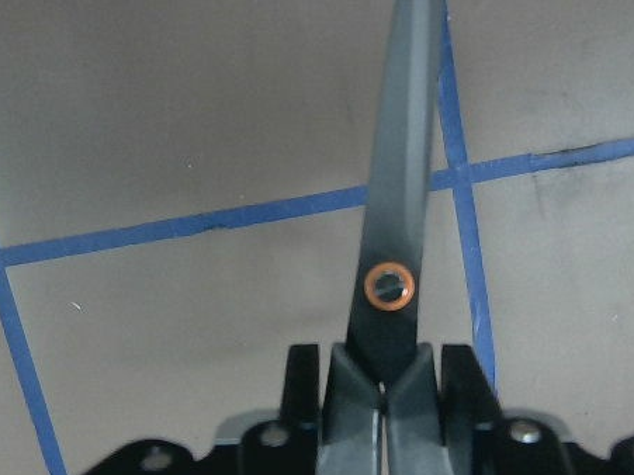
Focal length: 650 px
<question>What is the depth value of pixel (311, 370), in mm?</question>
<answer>135</answer>
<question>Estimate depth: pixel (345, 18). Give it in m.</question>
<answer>0.312</answer>
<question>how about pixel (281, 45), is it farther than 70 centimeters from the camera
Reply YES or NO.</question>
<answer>NO</answer>
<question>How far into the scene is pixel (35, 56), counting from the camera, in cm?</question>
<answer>30.9</answer>
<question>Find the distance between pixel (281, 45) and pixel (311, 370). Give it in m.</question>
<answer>0.214</answer>
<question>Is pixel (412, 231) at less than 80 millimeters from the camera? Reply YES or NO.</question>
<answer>NO</answer>
